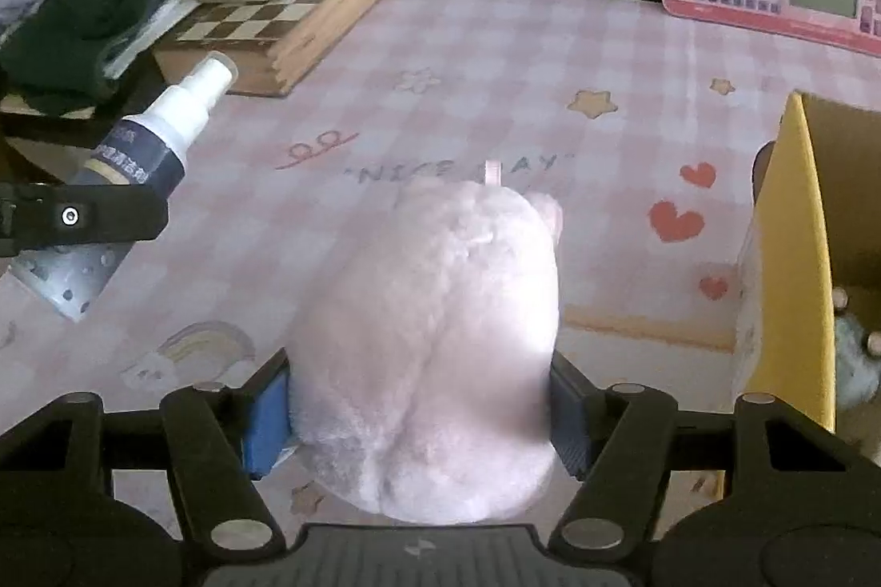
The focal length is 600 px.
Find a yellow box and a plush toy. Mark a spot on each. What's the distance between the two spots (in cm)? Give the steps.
Yellow box: pixel (859, 193), depth ≈ 23.4 cm
Plush toy: pixel (420, 359), depth ≈ 11.3 cm
Offset in the image plane ≈ 22.2 cm
Depth offset = 23.4 − 11.3 = 12.1 cm
Total distance = √(offset in the image plane² + depth offset²) = √(22.2² + 12.1²) = 25.3 cm
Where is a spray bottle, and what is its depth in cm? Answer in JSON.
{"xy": [145, 150], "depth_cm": 19.4}
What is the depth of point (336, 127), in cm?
45.3
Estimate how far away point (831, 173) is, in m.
0.234
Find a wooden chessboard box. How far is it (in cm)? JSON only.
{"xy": [277, 41], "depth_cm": 47.1}
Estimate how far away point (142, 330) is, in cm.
34.3
